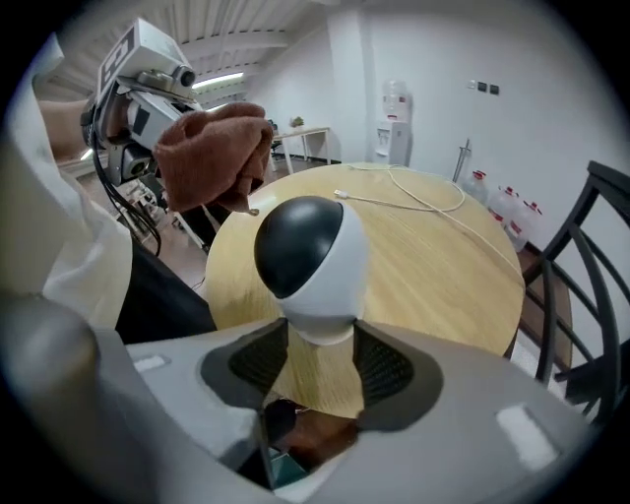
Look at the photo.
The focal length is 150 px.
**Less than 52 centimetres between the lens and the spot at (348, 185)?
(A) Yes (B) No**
A

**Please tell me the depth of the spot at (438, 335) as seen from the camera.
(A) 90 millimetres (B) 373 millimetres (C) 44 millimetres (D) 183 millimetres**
A

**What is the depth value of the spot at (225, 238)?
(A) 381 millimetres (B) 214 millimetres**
B

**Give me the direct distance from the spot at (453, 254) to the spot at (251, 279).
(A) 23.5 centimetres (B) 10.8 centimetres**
A

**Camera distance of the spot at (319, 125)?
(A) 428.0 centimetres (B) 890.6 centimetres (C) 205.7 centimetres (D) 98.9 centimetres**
C

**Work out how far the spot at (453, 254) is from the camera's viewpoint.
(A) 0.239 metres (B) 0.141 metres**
B

